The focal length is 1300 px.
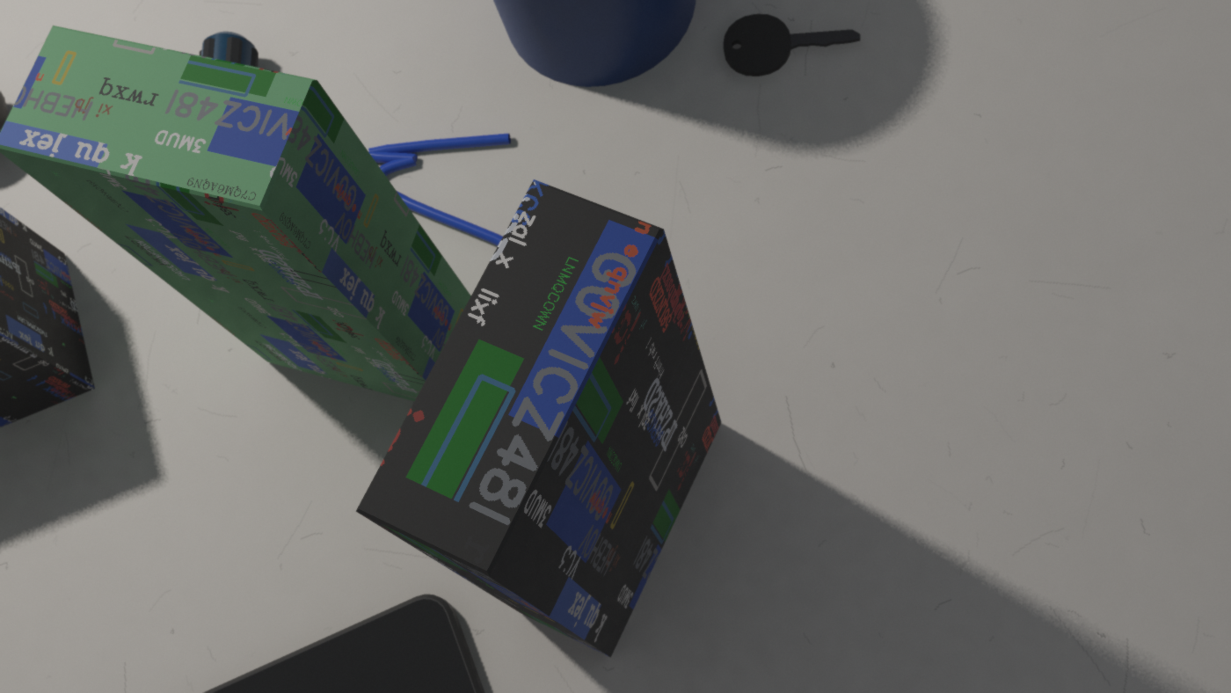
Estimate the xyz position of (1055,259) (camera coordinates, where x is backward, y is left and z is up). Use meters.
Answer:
(-0.472, -0.160, 0.031)

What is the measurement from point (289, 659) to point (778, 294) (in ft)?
0.721

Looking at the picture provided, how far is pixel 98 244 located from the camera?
21.23 inches

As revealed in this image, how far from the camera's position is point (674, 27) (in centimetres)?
51.6

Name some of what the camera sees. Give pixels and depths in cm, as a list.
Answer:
- key (772, 43): 51.7 cm

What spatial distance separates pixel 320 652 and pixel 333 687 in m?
0.013

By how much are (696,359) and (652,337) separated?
58 millimetres

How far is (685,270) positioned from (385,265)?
0.445ft

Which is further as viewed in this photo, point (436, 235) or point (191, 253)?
point (436, 235)

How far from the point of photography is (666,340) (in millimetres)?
355

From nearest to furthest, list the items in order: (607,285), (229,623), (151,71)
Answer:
(607,285) → (151,71) → (229,623)

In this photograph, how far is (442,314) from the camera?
45.2 cm

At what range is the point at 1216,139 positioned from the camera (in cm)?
47.7

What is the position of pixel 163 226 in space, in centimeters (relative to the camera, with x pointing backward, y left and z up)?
(-36.6, 12.7, 3.4)

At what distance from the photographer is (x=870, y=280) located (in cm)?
48.1

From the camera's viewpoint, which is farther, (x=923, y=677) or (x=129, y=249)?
(x=923, y=677)

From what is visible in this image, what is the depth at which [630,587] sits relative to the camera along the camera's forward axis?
1.428 feet

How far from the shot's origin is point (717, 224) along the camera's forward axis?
1.633ft
